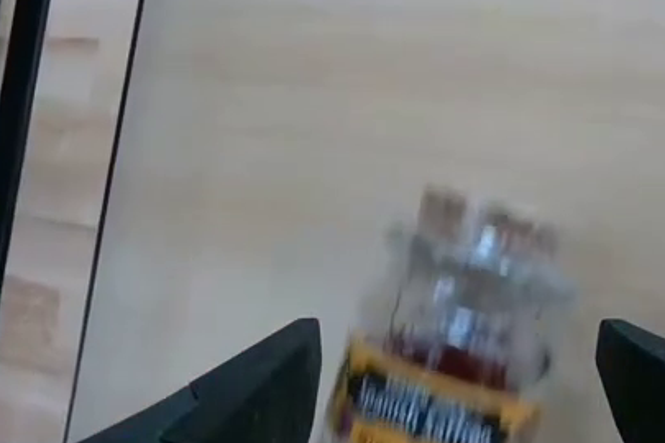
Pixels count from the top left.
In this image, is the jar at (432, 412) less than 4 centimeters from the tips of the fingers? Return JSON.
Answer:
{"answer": true}
